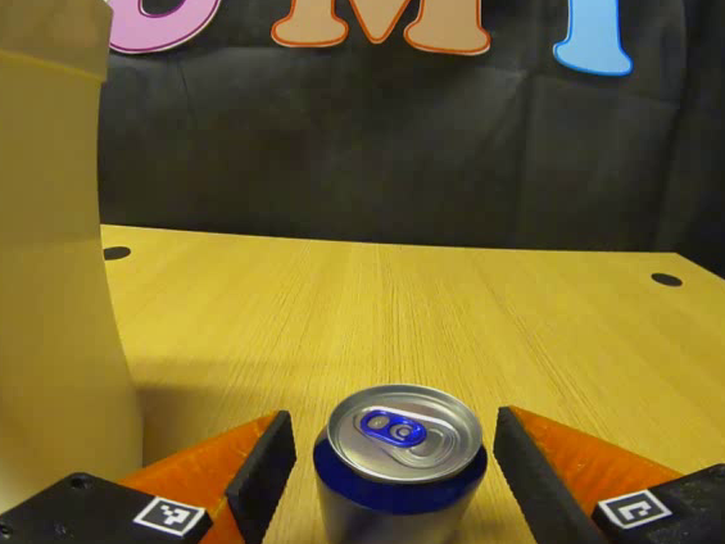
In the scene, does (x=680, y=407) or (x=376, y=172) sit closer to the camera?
(x=680, y=407)

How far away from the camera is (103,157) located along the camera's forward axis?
57.8 cm

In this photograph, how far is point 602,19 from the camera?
1.458 ft

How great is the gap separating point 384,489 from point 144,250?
1.792ft

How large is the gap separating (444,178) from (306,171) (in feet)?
0.703

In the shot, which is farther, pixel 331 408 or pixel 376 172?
pixel 376 172

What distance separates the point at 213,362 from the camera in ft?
1.016

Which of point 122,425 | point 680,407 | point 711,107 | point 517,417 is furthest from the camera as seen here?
point 711,107

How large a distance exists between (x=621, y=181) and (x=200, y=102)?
70.5 cm

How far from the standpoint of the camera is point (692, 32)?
0.393 meters

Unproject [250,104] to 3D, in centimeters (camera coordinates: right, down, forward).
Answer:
(-17.2, -27.8, 54.0)

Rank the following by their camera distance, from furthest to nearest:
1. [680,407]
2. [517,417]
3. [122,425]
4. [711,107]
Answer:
[711,107]
[680,407]
[122,425]
[517,417]

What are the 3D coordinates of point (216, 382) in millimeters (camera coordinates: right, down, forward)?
(-111, 98, 286)

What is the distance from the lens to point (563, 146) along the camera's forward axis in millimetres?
563

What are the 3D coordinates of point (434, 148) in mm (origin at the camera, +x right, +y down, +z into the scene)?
(107, -210, 575)

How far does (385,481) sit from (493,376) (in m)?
0.215

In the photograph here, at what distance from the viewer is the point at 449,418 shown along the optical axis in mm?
131

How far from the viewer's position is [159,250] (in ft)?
1.778

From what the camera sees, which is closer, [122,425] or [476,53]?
[122,425]

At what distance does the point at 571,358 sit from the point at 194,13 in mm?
714

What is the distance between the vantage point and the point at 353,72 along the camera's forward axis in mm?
519

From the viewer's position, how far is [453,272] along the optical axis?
1.723 feet

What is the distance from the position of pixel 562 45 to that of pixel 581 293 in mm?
431
